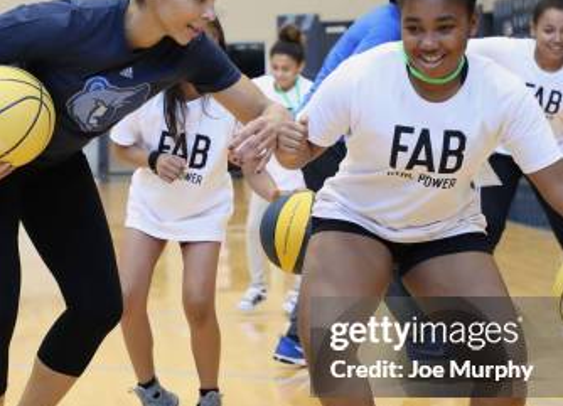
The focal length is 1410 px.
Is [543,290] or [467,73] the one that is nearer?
[467,73]

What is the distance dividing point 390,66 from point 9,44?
111 cm

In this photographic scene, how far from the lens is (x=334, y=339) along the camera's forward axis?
4.17 m

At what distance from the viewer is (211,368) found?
219 inches

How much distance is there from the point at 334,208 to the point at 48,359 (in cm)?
99

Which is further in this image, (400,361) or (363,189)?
(400,361)

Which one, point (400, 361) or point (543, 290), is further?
point (543, 290)

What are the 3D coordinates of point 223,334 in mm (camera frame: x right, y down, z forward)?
(-334, 755, 8100)

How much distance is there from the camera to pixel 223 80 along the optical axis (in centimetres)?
426

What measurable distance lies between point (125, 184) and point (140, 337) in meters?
17.0

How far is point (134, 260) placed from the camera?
557 centimetres

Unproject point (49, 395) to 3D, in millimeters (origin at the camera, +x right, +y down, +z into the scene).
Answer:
(-717, 595, 4343)

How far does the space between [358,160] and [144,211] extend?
5.31 ft

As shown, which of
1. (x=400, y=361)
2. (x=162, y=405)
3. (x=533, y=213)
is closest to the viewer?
(x=162, y=405)

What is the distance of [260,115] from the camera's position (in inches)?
169

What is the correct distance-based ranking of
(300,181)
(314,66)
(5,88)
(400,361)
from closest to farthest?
(5,88)
(400,361)
(300,181)
(314,66)

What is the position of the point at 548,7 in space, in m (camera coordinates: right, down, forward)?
(1.29, -0.95, 6.92)

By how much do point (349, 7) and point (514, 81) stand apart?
20845 mm

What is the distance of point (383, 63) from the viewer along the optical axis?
4188 millimetres

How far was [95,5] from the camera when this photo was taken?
13.2ft

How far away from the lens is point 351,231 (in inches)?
166

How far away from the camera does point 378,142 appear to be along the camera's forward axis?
413 centimetres

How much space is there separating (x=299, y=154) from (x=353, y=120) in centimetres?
19
